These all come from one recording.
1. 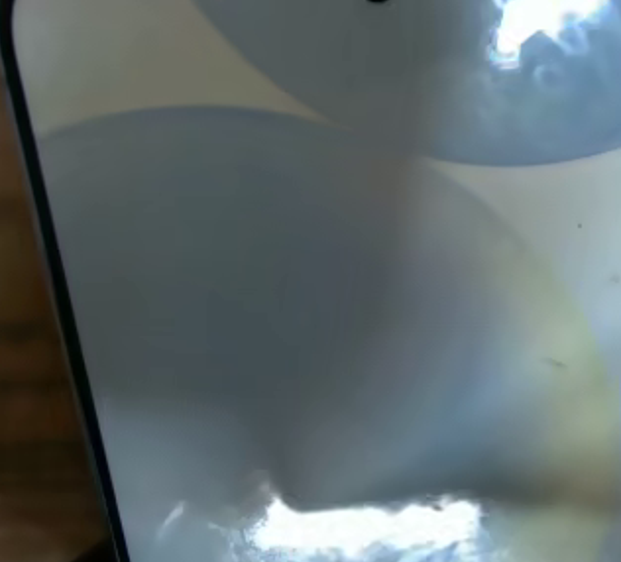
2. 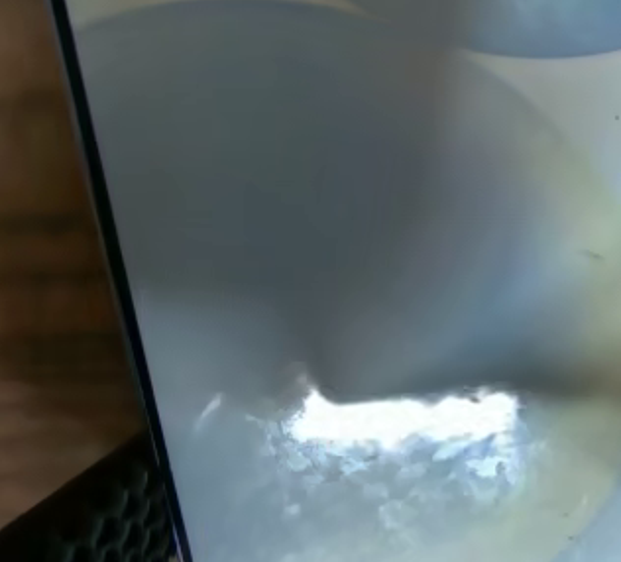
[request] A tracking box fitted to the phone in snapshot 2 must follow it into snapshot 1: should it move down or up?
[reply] down
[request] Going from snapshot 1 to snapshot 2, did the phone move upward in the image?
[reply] yes
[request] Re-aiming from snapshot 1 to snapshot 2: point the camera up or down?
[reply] down
